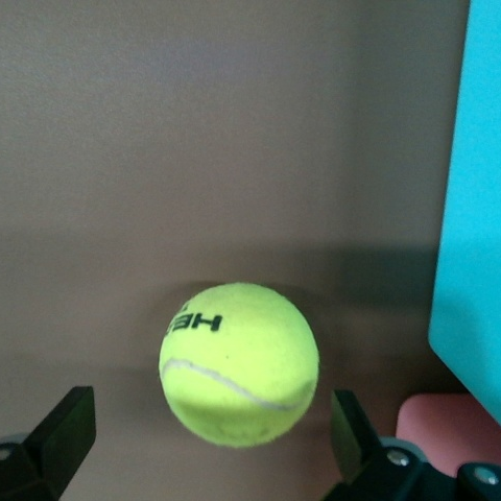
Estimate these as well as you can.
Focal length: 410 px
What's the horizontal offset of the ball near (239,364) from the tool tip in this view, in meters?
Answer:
right: 0.010 meters
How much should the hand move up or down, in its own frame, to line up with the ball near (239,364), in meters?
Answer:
up: 0.022 meters
